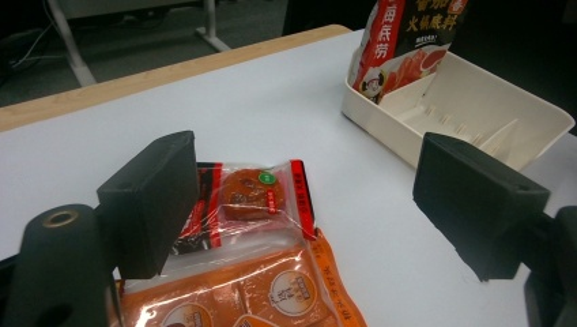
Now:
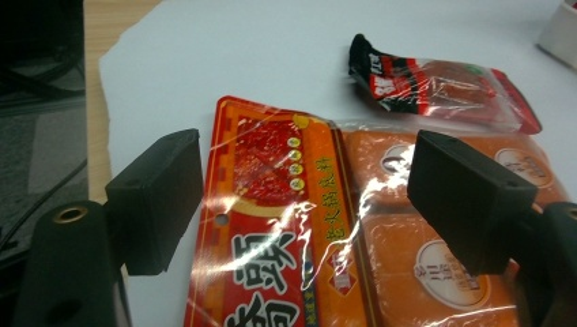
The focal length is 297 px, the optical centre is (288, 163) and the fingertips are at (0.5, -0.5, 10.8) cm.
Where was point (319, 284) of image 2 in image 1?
out of view
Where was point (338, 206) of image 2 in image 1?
out of view
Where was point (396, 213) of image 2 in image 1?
out of view
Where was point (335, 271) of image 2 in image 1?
out of view
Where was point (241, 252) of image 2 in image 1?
out of view
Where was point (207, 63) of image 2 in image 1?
out of view
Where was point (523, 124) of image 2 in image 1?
[302, 232]
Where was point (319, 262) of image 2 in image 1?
out of view
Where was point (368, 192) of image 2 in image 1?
out of view
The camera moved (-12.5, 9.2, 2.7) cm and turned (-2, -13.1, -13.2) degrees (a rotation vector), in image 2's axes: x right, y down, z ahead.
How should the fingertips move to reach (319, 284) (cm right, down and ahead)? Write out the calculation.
In image 1: out of view, so can't triangulate
Depth by eye ≈ 14.3 cm
Right of the camera = (x − centre x) × depth ÷ focal length = (319 − 288) × 14.3 ÷ 297 = 1.5 cm
Down from the camera = (y − centre y) × depth ÷ focal length = (284 − 163) × 14.3 ÷ 297 = 5.8 cm
Offset = (right, down, depth) − fingertips = (1.5, 5.8, 14.3) − (0.5, -0.5, 10.8) = (1.0, 6.3, 3.5) cm
If I closed now, would that point be between the fingertips? no
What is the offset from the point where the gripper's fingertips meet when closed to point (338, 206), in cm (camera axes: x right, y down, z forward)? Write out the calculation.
In image 1: out of view, so can't triangulate
Depth by eye ≈ 17.0 cm
Right of the camera = (x − centre x) × depth ÷ focal length = (338 − 288) × 17.0 ÷ 297 = 2.9 cm
Down from the camera = (y − centre y) × depth ÷ focal length = (206 − 163) × 17.0 ÷ 297 = 2.5 cm
Offset = (right, down, depth) − fingertips = (2.9, 2.5, 17.0) − (0.5, -0.5, 10.8) = (2.4, 3.0, 6.2) cm
If I closed now, would that point be between the fingertips? no
